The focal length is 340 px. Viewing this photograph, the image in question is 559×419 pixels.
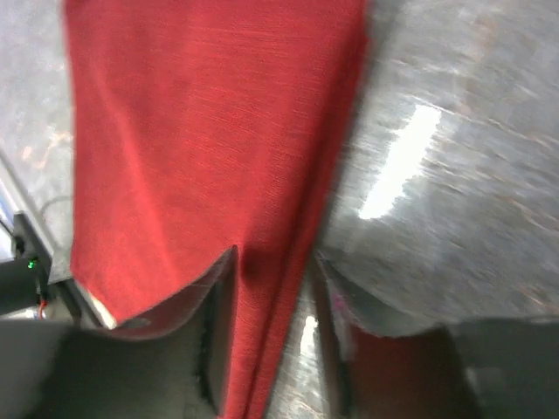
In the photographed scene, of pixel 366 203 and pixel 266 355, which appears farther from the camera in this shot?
pixel 266 355

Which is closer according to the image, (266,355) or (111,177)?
(266,355)

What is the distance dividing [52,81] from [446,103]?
35.8 cm

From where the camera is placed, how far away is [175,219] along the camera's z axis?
0.213 metres

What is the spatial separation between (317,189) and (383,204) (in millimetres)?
29

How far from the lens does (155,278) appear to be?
24.5 cm

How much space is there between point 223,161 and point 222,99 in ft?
0.100

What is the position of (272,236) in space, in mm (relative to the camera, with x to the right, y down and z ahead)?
(-2, 12, 158)

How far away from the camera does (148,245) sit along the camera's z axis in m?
0.245

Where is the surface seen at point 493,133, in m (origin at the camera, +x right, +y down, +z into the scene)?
(0.067, -0.024, 0.105)

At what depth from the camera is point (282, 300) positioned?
0.164 meters

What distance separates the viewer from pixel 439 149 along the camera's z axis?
11.5 centimetres

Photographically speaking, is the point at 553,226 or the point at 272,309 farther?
the point at 272,309

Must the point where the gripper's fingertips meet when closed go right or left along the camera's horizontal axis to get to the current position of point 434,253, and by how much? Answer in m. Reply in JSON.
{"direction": "right", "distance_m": 0.058}

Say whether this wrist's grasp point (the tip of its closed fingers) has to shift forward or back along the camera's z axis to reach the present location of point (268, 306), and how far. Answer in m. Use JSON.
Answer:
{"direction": "forward", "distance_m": 0.019}

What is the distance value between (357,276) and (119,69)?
210 mm

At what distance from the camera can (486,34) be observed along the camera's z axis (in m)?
0.102

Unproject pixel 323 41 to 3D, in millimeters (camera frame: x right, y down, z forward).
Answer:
(18, -65, 130)

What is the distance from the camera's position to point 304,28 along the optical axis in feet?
0.442

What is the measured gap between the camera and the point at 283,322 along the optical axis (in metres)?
0.168

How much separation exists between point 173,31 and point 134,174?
101 mm

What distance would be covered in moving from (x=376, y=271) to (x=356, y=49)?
86 mm

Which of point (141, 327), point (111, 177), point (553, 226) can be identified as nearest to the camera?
point (141, 327)

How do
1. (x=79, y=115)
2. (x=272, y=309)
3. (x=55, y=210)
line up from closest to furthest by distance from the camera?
(x=272, y=309) < (x=79, y=115) < (x=55, y=210)

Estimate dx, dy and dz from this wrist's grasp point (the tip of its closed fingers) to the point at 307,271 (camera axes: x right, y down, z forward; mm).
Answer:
(15, 7, 5)

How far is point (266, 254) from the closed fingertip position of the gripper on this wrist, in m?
0.013

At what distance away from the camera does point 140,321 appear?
76 millimetres
